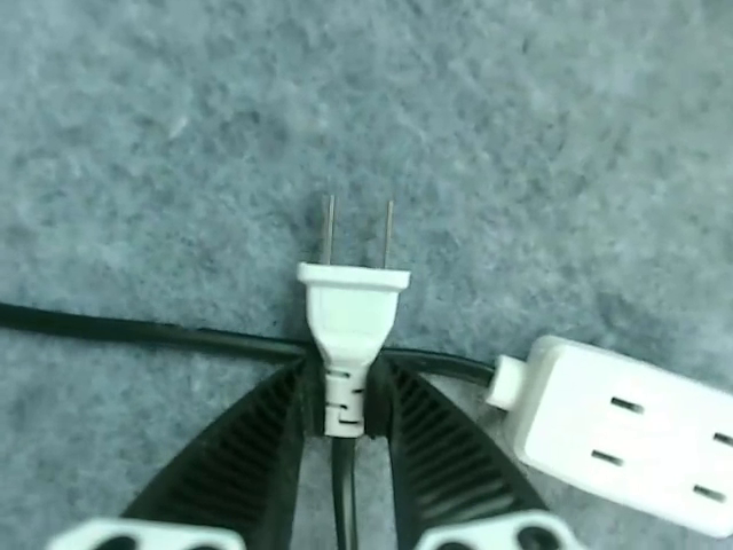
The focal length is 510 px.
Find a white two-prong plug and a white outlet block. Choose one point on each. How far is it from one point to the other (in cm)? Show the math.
White two-prong plug: at (351, 300), depth ≈ 10.6 cm
White outlet block: at (619, 429), depth ≈ 11.1 cm
Gap in the image plane ≈ 6.4 cm
Depth gap = 11.1 - 10.6 = 0.5 cm
Total distance = sqrt(gap in the image plane^2 + depth gap^2) = sqrt(6.4^2 + 0.5^2) = 6.4 cm
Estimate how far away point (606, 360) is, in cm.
11.2
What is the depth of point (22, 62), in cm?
11.1
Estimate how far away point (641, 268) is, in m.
0.124
